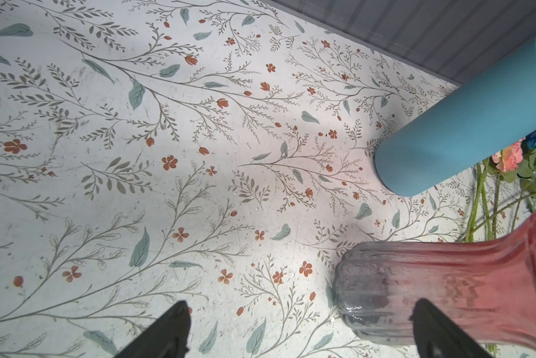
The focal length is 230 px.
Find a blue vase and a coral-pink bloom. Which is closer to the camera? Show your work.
Blue vase: at (529, 88), depth ≈ 20.7 cm
Coral-pink bloom: at (508, 158), depth ≈ 46.2 cm
Comparison: 20.7 < 46.2
Closer to the camera: blue vase
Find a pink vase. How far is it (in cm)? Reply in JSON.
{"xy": [531, 288], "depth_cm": 10.9}
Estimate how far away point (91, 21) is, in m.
0.285
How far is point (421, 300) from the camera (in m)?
0.092
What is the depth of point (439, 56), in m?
0.555
